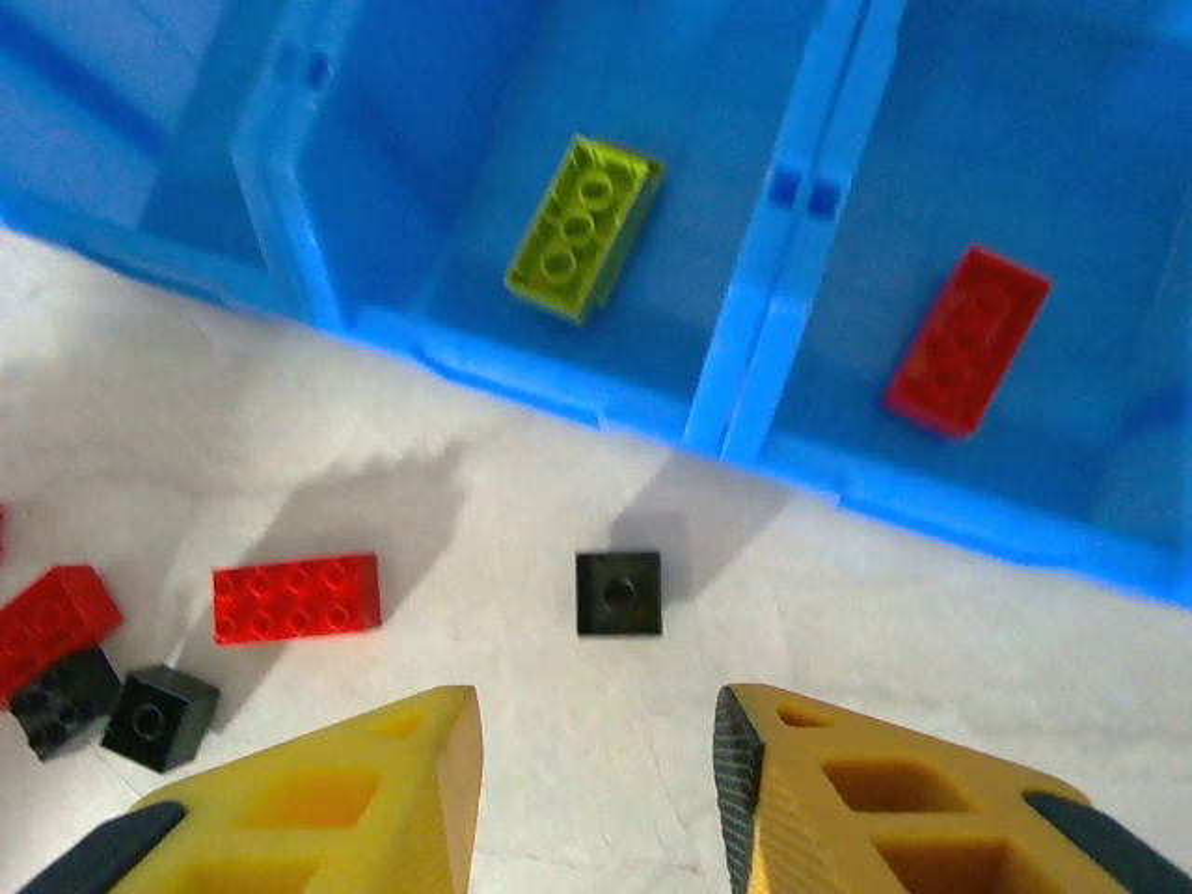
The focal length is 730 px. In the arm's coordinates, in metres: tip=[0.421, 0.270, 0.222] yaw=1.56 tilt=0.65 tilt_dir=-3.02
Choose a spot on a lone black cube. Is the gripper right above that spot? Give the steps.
Lone black cube: at (617, 593)
Where the gripper would land: (647, 636)
Offset right in the image ≈ -0.010 m
Offset up in the image ≈ 0.016 m
Image right, in the arm's axes = (cos(yaw), sin(yaw)) = (cos(1.56), sin(1.56)) = (0.011, 1.000)
Image up, in the arm's axes = (-sin(yaw), cos(yaw)) = (-1.000, 0.011)
Move = offset right × image right + offset up × image up = -0.010 × (0.011, 1.000) + 0.016 × (-1.000, 0.011) = (-0.016, -0.010) m
Goal = tip + move = (0.421, 0.270) + (-0.016, -0.010) = (0.405, 0.260) m
Length of the move = √((-0.016)² + (-0.010)²) = 0.019 m
Lined up (within 0.02 m)? 0.019 < 0.02, so yes
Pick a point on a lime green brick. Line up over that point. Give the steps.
Lime green brick: at (583, 228)
Where the gripper would land: (647, 636)
Offset right in the image ≈ -0.020 m
Offset up in the image ≈ 0.154 m
Image right, in the arm's axes = (cos(yaw), sin(yaw)) = (cos(1.56), sin(1.56)) = (0.011, 1.000)
Image up, in the arm's axes = (-sin(yaw), cos(yaw)) = (-1.000, 0.011)
Move = offset right × image right + offset up × image up = -0.020 × (0.011, 1.000) + 0.154 × (-1.000, 0.011) = (-0.154, -0.018) m
Goal = tip + move = (0.421, 0.270) + (-0.154, -0.018) = (0.267, 0.252) m
Length of the move = √((-0.154)² + (-0.018)²) = 0.155 m
Lined up already (within 0.02 m)? 0.155 ≥ 0.02, so no
